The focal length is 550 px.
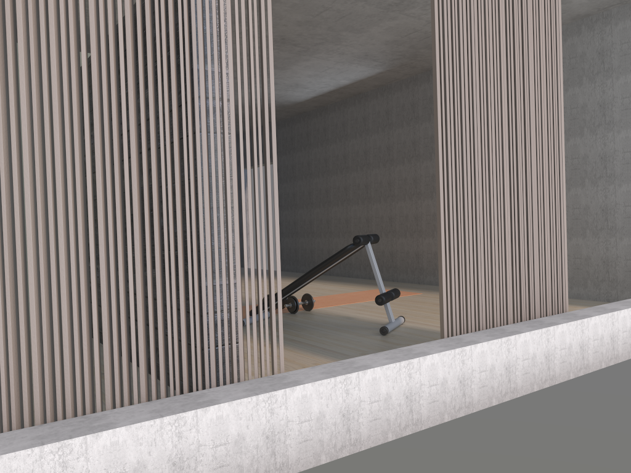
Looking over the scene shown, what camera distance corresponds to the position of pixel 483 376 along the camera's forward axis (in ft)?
8.37

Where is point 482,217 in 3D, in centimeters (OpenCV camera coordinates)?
(88, -10, 287)

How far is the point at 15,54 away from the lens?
167 cm

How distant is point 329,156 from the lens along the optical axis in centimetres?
881

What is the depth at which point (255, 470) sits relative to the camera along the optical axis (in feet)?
6.11

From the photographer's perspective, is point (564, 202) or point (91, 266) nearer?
point (91, 266)

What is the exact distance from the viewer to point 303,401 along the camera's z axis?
1974 mm

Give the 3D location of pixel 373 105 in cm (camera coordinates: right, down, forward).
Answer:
(83, -189, 791)

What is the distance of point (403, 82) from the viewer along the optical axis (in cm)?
738

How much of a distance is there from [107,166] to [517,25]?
94.4 inches

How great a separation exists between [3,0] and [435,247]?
5985mm

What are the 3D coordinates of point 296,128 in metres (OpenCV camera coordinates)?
(-0.33, -1.89, 9.57)

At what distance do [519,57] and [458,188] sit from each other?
92cm

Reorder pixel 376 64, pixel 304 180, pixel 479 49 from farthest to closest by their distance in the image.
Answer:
1. pixel 304 180
2. pixel 376 64
3. pixel 479 49

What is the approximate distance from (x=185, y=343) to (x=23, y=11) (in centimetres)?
118

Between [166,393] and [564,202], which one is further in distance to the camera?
[564,202]

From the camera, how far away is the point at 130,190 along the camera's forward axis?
11.0 feet

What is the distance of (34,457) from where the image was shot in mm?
1475

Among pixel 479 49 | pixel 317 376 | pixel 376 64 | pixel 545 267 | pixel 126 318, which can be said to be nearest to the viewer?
pixel 126 318

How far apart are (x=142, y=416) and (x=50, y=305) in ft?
1.49

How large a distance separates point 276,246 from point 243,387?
0.55 m

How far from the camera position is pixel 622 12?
16.5ft
